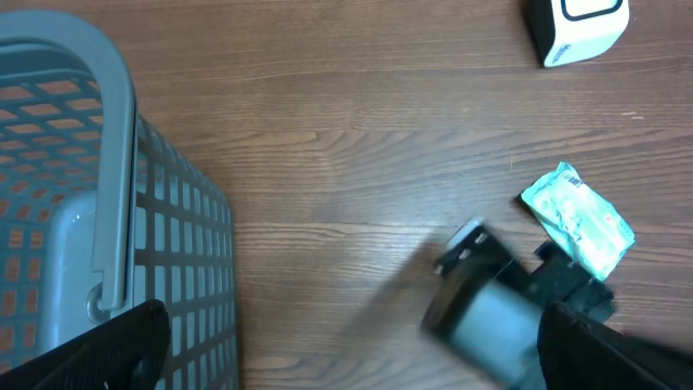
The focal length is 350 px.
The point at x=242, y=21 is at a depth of 51.7 cm.
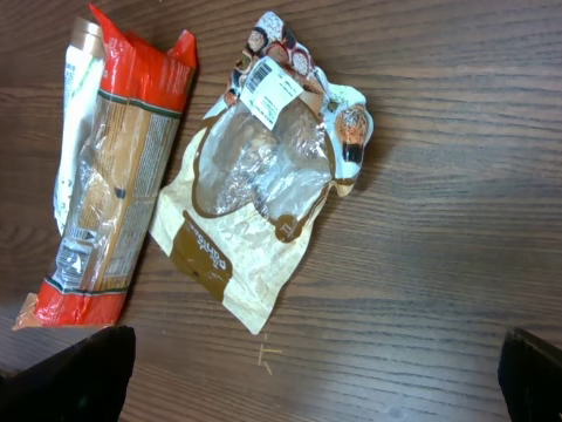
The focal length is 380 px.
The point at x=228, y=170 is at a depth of 31.0 cm.
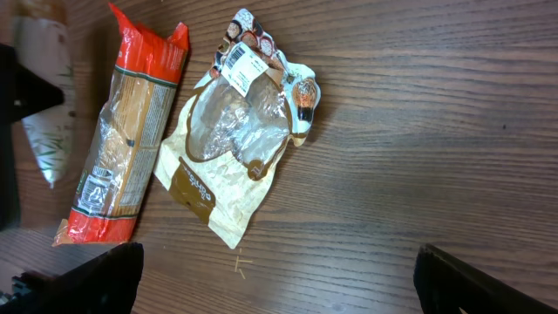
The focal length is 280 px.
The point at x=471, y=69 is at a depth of 23.3 cm.
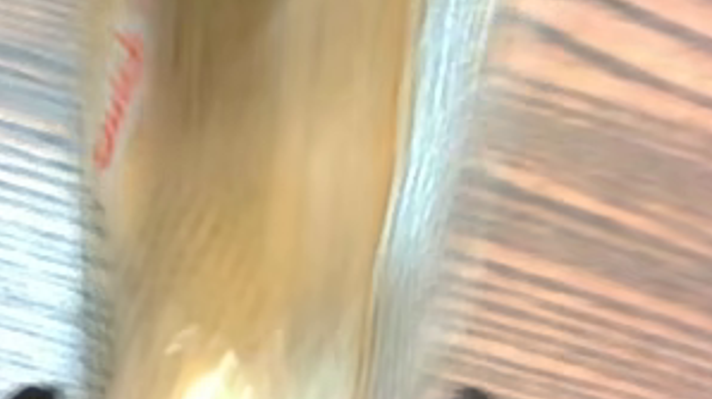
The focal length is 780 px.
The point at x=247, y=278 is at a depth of 15.1 cm.
